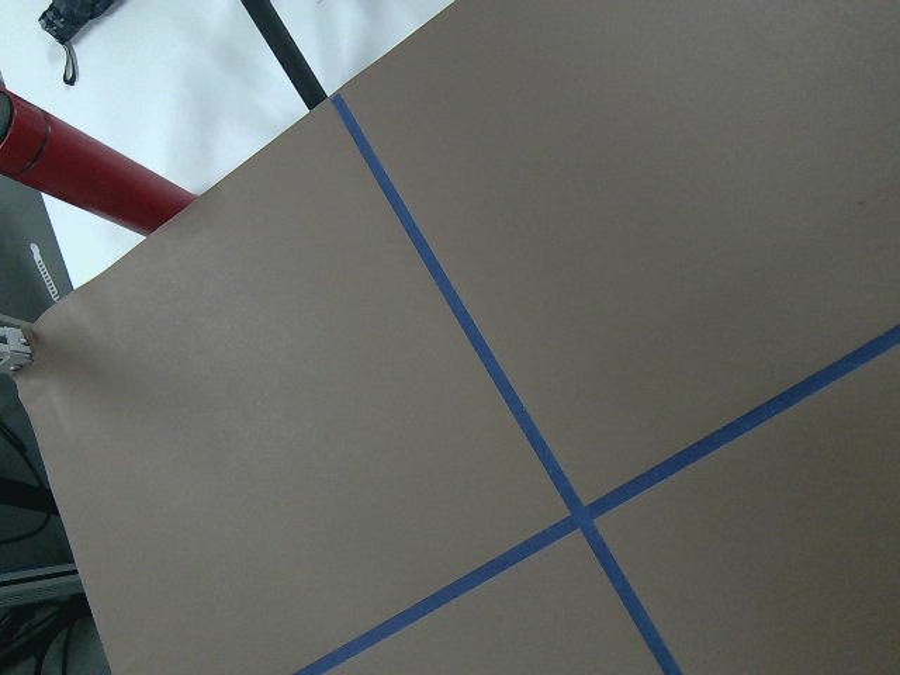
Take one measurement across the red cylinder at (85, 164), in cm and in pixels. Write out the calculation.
Real size ≈ 6.0 cm
Endpoints: (66, 201), (98, 142)
Size in pixels = √((98 − 66)² + (201 − 142)²) = 67 px
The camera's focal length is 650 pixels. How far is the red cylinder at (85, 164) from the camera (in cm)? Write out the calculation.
Distance from the camera = focal length × real size / size in pixels = 650 × 6.0 / 67 = 58.2 cm
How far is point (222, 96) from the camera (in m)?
0.73
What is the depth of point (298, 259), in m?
0.55
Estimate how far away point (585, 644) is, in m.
0.42
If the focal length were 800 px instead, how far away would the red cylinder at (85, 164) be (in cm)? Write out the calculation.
Distance from the camera = focal length × real size / size in pixels = 800 × 6.0 / 67 = 71.6 cm
